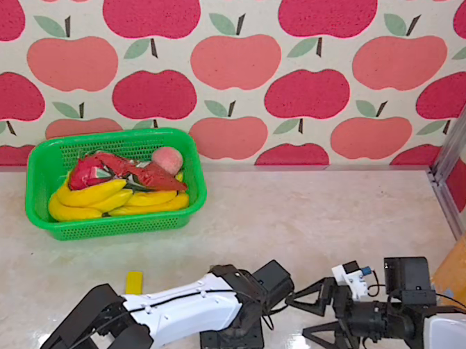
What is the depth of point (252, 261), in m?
1.07
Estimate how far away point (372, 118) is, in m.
1.17
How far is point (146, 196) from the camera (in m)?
1.09
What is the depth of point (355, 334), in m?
0.81
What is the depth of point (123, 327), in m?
0.57
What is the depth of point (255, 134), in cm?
121.1
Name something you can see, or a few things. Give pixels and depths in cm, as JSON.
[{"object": "pink peach", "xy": [170, 157], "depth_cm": 115.6}, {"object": "green plastic basket", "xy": [52, 156], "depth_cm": 115.3}, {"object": "red snack bag", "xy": [103, 168], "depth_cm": 110.1}, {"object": "yellow banana bunch", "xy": [100, 200], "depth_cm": 106.4}]
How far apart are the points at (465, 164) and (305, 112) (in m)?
0.40
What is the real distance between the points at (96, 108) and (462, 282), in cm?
81.3
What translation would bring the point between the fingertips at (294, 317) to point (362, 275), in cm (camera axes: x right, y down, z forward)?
11.4, -7.5, -1.2
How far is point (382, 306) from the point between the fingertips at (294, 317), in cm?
14.7
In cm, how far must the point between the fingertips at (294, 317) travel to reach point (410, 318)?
21.9
